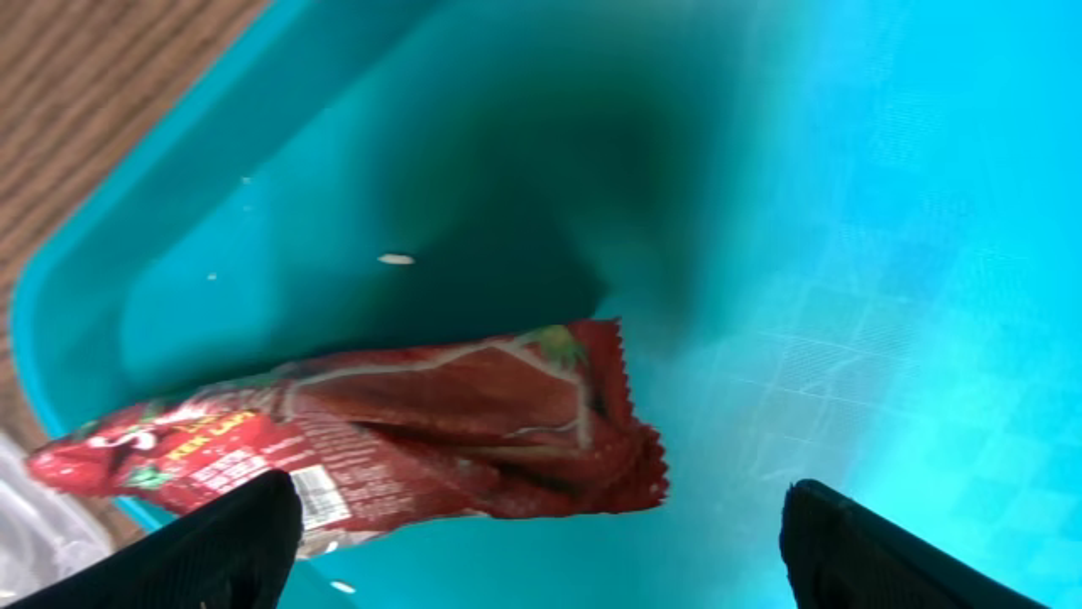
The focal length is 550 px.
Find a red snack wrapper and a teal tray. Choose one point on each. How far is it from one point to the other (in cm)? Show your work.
Red snack wrapper: pixel (415, 433), depth ~ 10.9 cm
Teal tray: pixel (768, 176), depth ~ 10.9 cm
Gap in the image plane ~ 8.7 cm
Depth gap = 10.9 - 10.9 = 0.0 cm
Straight-line distance = sqrt(gap in the image plane**2 + depth gap**2) = sqrt(8.7**2 + 0.0**2) = 8.7 cm
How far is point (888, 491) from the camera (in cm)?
13.5
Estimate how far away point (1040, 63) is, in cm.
9.5
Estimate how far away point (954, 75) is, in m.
0.098
